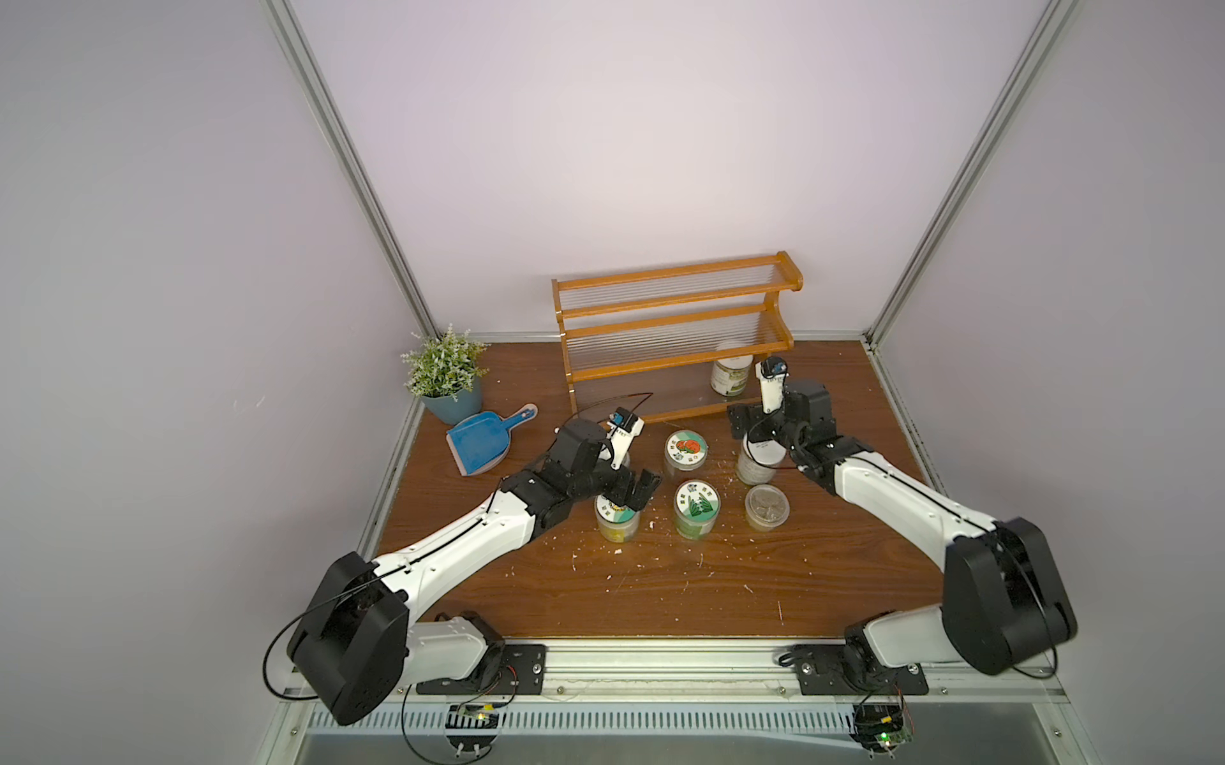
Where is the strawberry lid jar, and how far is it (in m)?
(684, 450), 0.916 m
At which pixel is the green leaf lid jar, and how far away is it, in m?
(697, 503), 0.845 m
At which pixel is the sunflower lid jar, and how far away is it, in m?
(616, 524), 0.827 m
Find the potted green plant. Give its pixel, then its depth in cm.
(445, 370), 97.2 cm
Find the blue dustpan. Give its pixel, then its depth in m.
(478, 441), 1.028 m
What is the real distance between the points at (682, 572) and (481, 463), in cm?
46.6
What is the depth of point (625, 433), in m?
0.732
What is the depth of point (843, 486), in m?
0.610
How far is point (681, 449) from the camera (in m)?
0.917
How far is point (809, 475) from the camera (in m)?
0.649
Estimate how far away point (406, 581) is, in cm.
44.6
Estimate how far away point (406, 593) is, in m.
0.435
